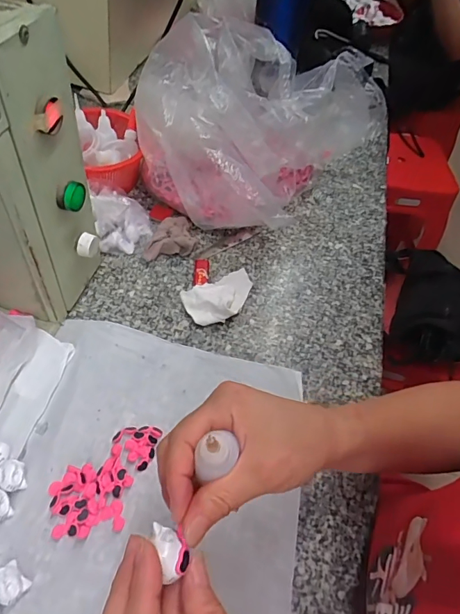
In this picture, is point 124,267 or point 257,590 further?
point 124,267

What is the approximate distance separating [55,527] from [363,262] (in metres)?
0.47

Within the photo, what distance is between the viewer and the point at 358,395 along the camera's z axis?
0.47 metres

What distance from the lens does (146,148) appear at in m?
0.55

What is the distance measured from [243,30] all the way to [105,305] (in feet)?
1.30

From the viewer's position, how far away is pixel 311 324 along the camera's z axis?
1.705ft

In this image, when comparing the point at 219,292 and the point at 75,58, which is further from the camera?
the point at 75,58

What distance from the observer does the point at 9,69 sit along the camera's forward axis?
0.28 metres

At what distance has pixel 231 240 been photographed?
0.59m

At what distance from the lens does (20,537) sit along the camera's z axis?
0.35m

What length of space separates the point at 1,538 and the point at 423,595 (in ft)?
1.02

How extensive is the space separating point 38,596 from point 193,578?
0.18m

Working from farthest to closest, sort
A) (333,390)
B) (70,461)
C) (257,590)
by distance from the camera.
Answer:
(333,390)
(70,461)
(257,590)

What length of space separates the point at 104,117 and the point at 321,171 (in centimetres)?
34.6

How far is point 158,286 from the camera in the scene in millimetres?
526

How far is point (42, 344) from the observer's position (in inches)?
17.14

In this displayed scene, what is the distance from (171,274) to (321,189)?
0.30m

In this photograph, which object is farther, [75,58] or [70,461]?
[75,58]

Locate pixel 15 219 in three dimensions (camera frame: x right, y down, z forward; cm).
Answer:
(-17.4, -7.2, 34.2)

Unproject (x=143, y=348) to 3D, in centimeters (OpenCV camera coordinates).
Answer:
(-9.3, 4.4, 45.9)

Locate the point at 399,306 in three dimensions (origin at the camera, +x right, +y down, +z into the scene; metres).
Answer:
(0.332, -0.002, 0.852)

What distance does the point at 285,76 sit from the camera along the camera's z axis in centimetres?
53.7

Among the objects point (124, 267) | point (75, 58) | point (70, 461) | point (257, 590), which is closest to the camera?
point (257, 590)
